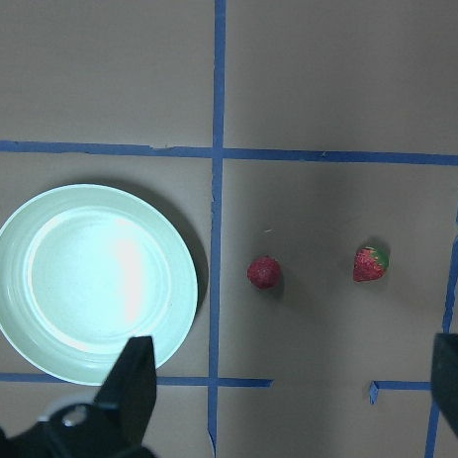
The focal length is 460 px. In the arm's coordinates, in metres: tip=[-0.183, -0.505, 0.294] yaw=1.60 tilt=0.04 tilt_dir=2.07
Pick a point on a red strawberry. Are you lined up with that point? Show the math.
Red strawberry: at (371, 261)
Going straight down, the gripper lands at: (267, 218)
Error right in the picture ≈ 0.095 m
Error up in the picture ≈ -0.038 m
Picture right, in the arm's axes = (cos(yaw), sin(yaw)) = (cos(1.60), sin(1.60)) = (-0.029, 1.000)
Picture up, in the arm's axes = (-sin(yaw), cos(yaw)) = (-1.000, -0.029)
Move = error right · picture right + error up · picture up = 0.095 · (-0.029, 1.000) + (-0.038) · (-1.000, -0.029) = (0.035, 0.096) m
Goal = tip + move = (-0.183, -0.505) + (0.035, 0.096) = (-0.148, -0.409) m
Length of the move = √(0.035² + 0.096²) = 0.102 m
Lined up (within 0.02 m)? 0.102 ≥ 0.02, so no
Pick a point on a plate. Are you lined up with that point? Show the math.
Plate: at (91, 271)
Going straight down, the gripper lands at: (267, 218)
Error right in the picture ≈ -0.172 m
Error up in the picture ≈ -0.047 m
Picture right, in the arm's axes = (cos(yaw), sin(yaw)) = (cos(1.60), sin(1.60)) = (-0.029, 1.000)
Picture up, in the arm's axes = (-sin(yaw), cos(yaw)) = (-1.000, -0.029)
Move = error right · picture right + error up · picture up = -0.172 · (-0.029, 1.000) + (-0.047) · (-1.000, -0.029) = (0.052, -0.171) m
Goal = tip + move = (-0.183, -0.505) + (0.052, -0.171) = (-0.131, -0.676) m
Length of the move = √(0.052² + (-0.171)²) = 0.179 m
Lined up (within 0.02 m)? 0.179 ≥ 0.02, so no
